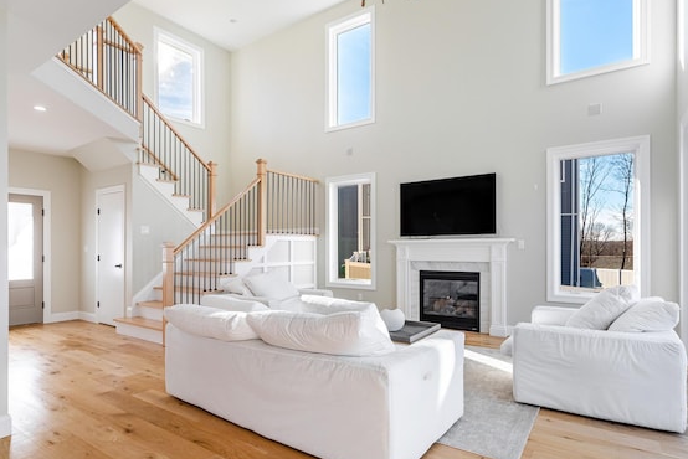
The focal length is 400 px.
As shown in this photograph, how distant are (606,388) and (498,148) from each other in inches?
133

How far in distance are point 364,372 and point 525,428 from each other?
1345 mm

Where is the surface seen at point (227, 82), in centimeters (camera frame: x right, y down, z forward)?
(-239, -303, 847)

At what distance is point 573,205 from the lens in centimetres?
482

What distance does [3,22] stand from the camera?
275cm

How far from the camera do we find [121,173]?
6.20m

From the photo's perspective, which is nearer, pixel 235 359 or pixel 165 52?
pixel 235 359

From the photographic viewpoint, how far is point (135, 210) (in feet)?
19.7

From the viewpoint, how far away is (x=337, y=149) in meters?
6.79

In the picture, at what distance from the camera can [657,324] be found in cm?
263

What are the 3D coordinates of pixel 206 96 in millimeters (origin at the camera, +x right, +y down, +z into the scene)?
(-2685, -2612, 8046)

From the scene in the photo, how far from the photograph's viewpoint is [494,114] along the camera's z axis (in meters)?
5.29

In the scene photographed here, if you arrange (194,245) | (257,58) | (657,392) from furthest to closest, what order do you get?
(257,58) → (194,245) → (657,392)

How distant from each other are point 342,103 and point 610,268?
473 cm

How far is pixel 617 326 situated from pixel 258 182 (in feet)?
15.0

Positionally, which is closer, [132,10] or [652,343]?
[652,343]

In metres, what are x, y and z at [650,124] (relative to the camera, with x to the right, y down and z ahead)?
(3.27, -1.12, 4.29)

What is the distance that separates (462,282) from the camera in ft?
18.2

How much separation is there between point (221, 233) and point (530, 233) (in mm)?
4564

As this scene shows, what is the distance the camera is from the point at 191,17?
7.27 m

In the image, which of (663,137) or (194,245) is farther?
(194,245)

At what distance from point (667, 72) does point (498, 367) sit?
3548 millimetres

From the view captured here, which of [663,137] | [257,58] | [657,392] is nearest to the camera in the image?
[657,392]
